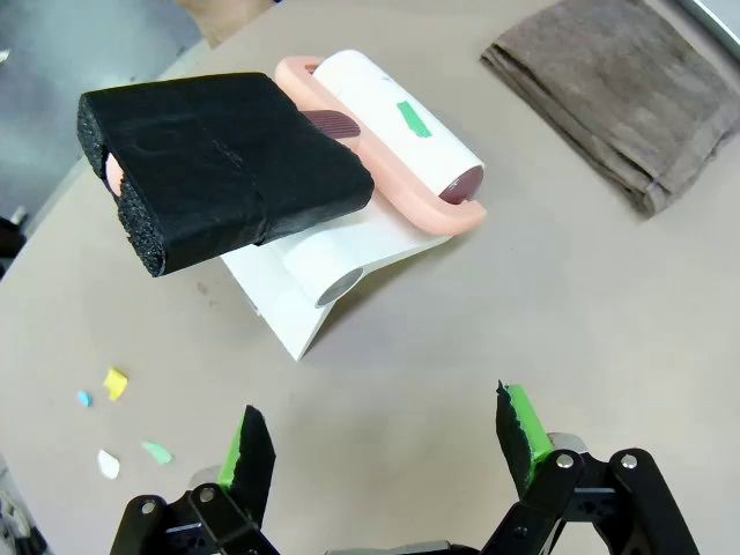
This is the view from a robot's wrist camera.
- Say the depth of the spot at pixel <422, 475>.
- The spot at pixel <422, 475> appears at a camera distance of 229 mm.
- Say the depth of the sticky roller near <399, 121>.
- The sticky roller near <399, 121> appears at a camera distance of 185 mm.
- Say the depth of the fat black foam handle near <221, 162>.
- The fat black foam handle near <221, 162> appears at a camera distance of 122 mm.
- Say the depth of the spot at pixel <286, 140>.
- The spot at pixel <286, 140> appears at a camera distance of 142 mm.
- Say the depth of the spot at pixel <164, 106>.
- The spot at pixel <164, 106> appears at a camera distance of 122 mm.
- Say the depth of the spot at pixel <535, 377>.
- The spot at pixel <535, 377> appears at a camera distance of 227 mm.
